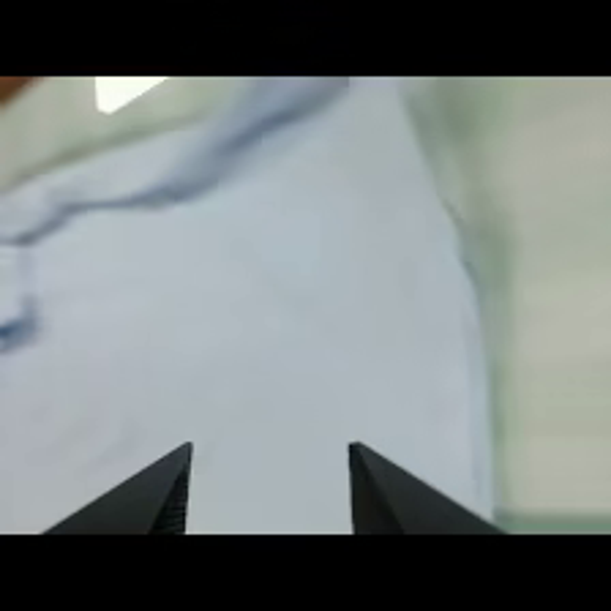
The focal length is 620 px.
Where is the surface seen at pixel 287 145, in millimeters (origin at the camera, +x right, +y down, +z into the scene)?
(13, -113, 364)

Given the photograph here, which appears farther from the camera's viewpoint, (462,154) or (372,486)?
(462,154)

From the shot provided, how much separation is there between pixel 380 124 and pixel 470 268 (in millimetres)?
89

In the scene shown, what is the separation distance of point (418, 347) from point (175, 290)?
19.1cm

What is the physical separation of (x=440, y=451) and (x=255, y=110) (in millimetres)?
225

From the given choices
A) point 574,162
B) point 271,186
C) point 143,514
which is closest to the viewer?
point 143,514

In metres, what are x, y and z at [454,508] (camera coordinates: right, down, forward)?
(0.044, 0.039, 0.145)

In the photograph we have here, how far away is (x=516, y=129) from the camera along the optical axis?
281 mm

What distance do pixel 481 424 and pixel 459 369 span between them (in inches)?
1.14

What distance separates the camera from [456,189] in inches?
11.88

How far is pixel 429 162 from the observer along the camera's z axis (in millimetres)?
310

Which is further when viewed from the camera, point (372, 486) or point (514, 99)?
point (514, 99)

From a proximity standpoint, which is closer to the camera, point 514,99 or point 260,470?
point 514,99

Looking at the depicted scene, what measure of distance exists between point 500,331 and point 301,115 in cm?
16.3

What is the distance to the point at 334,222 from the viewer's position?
0.353 metres

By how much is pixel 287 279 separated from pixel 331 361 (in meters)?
0.057

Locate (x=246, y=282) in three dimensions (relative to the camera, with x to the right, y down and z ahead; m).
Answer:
(-0.012, -0.037, 0.403)

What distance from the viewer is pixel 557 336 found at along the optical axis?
282mm

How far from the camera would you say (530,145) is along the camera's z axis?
0.277m

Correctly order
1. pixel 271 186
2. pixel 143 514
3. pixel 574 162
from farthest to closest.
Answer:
pixel 271 186 → pixel 574 162 → pixel 143 514

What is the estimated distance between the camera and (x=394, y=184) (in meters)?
0.324

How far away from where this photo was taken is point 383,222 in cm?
33.2

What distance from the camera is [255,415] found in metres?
0.415
